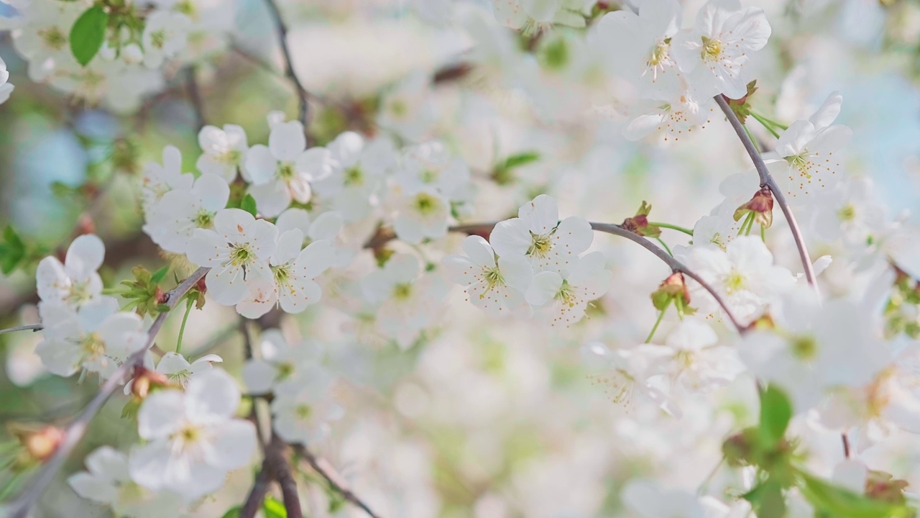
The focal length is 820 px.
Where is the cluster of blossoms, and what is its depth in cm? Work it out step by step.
Position in the image: (532, 265)
Edges: (446, 266), (604, 265)
Size in pixels = sqrt((604 - 446)^2 + (266 - 265)^2) = 158 px
True size ≈ 4.3 cm
Distance from the camera = focal length * true size / size in pixels = 820 * 4.3 / 158 = 22.3 cm
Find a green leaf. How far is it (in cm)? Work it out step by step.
Position in the image: (774, 416)
Edges: (770, 448), (775, 387)
Size in pixels = sqrt((775 - 770)^2 + (448 - 387)^2) = 61 px
True size ≈ 1.2 cm
Distance from the camera = focal length * true size / size in pixels = 820 * 1.2 / 61 = 16.1 cm
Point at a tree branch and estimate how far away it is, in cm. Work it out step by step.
Position in the image: (638, 242)
Edges: (451, 228), (743, 327)
Size in pixels = sqrt((743 - 451)^2 + (327 - 228)^2) = 308 px
True size ≈ 7.7 cm
Distance from the camera = focal length * true size / size in pixels = 820 * 7.7 / 308 = 20.5 cm
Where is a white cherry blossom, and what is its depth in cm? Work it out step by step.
Position in the image: (814, 347)
Edges: (739, 347), (886, 351)
Size in pixels = sqrt((886 - 739)^2 + (351 - 347)^2) = 147 px
True size ≈ 2.9 cm
Distance from the camera = focal length * true size / size in pixels = 820 * 2.9 / 147 = 16.2 cm
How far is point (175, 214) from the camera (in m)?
0.221
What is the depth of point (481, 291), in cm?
23.4
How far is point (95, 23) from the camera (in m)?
0.241
